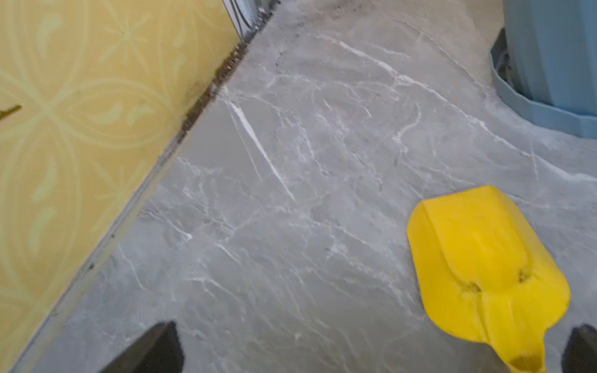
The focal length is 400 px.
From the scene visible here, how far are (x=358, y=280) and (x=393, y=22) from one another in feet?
0.853

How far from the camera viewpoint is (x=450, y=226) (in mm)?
205

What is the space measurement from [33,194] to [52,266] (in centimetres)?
5.3

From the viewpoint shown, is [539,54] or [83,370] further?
[83,370]

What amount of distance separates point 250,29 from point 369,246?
0.377 meters

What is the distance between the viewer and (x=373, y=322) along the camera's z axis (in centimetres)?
20.8

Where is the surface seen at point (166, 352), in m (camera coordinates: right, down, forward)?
(-0.029, 0.035, 0.105)

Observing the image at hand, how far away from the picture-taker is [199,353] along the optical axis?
229mm

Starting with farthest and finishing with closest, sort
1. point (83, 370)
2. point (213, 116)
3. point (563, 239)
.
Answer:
1. point (213, 116)
2. point (83, 370)
3. point (563, 239)

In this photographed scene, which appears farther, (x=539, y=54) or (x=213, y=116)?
(x=213, y=116)

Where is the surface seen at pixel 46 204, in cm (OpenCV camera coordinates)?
(-17.4, 0.8, 32.1)

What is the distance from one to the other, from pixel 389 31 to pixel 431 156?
0.165 metres

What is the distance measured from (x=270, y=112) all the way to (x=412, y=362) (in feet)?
0.698

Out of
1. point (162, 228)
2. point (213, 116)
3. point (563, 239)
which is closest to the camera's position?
point (563, 239)

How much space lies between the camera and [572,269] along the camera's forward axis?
0.189 m

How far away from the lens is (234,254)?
26.0cm

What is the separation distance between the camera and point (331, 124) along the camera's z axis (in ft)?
1.009

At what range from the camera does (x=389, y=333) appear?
20.2 centimetres

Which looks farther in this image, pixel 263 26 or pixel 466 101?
pixel 263 26

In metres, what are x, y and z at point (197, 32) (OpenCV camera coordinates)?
(-0.109, -0.161, 0.441)

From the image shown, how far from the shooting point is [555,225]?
20.4cm

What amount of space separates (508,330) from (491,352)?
0.028m

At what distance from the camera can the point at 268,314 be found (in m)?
0.229
